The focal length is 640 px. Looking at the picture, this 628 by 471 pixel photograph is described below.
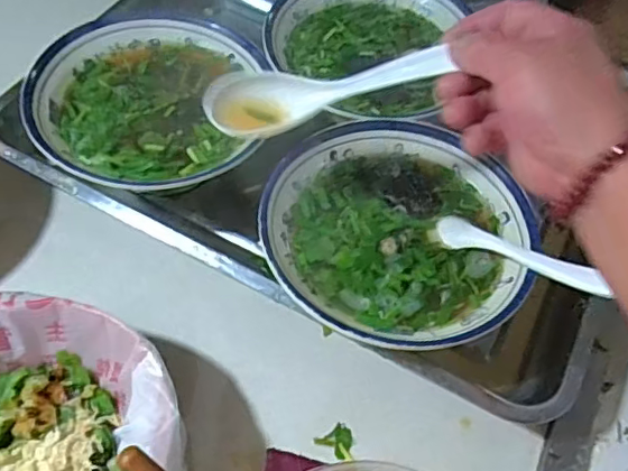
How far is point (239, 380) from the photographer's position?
464mm

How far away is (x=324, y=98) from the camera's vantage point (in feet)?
1.327

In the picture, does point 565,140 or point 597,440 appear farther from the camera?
point 597,440

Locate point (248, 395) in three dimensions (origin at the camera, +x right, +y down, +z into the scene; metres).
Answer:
(-0.047, 0.114, 0.458)

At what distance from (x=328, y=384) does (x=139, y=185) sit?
7.90 inches

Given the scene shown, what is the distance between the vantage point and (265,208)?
0.452 metres

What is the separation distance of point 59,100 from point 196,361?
0.240 m

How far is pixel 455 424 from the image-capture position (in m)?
0.452

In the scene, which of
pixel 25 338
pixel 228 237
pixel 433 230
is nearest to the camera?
pixel 25 338

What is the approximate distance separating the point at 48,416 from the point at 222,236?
0.189 m

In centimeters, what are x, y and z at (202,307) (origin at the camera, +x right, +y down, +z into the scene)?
(-8.6, 5.6, 49.4)

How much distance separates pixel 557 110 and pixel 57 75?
15.95 inches

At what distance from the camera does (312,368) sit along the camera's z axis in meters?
0.471

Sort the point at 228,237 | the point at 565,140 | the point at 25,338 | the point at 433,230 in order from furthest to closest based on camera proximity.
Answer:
the point at 228,237 > the point at 433,230 > the point at 25,338 > the point at 565,140

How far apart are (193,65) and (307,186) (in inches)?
6.34

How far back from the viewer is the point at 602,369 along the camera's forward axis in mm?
473

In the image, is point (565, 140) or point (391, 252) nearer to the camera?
point (565, 140)

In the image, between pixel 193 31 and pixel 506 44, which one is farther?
pixel 193 31

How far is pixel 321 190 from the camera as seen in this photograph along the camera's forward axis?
1.601 feet

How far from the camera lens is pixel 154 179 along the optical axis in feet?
1.576

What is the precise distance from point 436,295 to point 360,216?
8.2cm

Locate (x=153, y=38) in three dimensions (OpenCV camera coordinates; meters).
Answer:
(-0.142, -0.174, 0.568)

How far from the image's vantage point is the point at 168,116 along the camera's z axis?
51.7 centimetres
